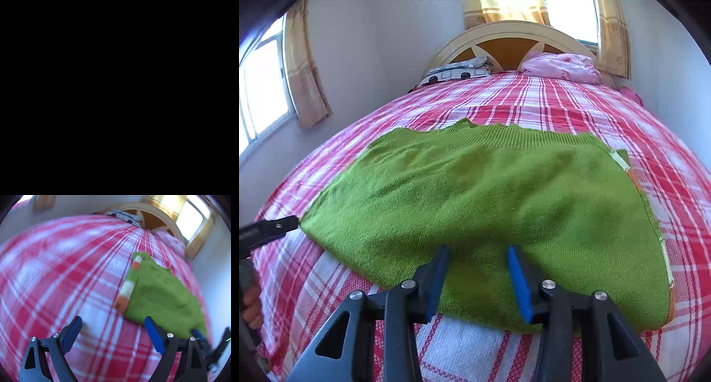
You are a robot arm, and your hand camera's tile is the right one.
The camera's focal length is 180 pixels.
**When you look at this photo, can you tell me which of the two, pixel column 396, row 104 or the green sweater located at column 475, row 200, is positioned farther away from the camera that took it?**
pixel column 396, row 104

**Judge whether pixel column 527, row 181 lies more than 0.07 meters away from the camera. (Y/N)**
Y

